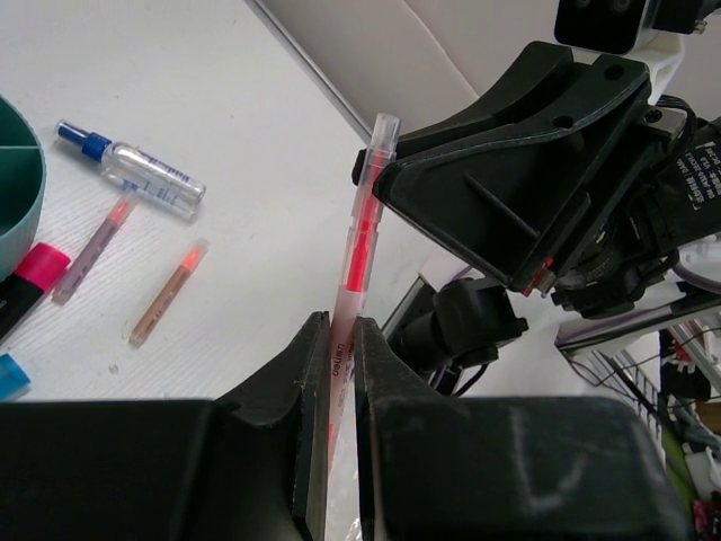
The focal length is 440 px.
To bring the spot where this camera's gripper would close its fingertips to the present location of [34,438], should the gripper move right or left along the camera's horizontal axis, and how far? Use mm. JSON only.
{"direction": "left", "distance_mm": 19}

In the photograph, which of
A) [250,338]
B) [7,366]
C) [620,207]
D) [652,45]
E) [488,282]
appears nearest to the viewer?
[652,45]

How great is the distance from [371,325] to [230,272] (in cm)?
33.8

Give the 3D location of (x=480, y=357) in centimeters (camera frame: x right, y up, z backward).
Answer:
(11.6, -8.0, -43.8)

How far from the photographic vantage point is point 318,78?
680 mm

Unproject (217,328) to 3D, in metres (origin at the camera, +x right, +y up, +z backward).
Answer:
(-0.135, -0.048, -0.407)

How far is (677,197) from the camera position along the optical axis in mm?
221

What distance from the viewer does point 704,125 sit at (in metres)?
0.226

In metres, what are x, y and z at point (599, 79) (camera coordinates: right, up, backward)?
(0.092, 0.077, -0.170)

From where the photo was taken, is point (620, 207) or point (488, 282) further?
point (488, 282)

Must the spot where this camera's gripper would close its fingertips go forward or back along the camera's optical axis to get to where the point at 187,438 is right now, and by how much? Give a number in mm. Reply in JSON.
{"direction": "back", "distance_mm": 115}

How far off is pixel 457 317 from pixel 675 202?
239 mm

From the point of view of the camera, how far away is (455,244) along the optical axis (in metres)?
0.160

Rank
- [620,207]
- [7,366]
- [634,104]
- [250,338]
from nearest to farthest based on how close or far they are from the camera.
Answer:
[634,104]
[620,207]
[7,366]
[250,338]

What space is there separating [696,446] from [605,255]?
3.269 metres

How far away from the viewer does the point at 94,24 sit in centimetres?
46.2

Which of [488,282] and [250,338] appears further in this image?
[488,282]

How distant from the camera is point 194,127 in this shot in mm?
484

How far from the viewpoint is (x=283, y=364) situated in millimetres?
98

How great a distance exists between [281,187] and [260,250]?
3.78 inches

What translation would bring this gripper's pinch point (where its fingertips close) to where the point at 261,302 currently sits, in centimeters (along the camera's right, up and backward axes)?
(-9.7, -1.0, -29.7)

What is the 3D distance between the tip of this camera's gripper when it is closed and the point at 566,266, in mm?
102

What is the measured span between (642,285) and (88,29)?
1.861 ft

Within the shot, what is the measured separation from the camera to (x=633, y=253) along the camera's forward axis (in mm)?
260

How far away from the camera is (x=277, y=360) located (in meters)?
0.101

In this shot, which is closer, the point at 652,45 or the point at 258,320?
the point at 652,45

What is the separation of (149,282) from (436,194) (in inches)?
12.69
